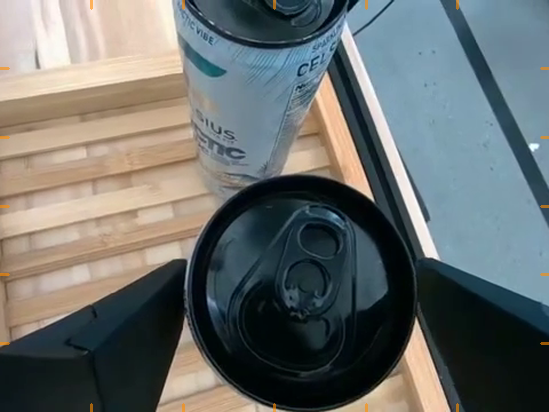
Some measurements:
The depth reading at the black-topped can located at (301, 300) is 9 centimeters.
